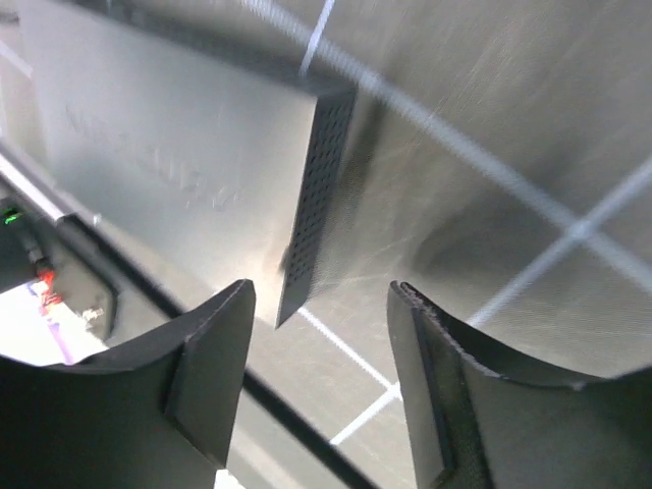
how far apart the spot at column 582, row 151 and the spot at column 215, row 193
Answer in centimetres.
Approximately 12.4 centimetres.

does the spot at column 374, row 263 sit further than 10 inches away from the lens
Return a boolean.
False

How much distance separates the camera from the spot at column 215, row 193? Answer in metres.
Approximately 0.156 metres.

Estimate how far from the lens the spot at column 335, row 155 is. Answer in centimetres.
Approximately 14.4 centimetres.

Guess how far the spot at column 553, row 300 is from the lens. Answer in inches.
Approximately 5.1 inches.

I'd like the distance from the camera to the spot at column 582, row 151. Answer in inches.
Approximately 4.3 inches.

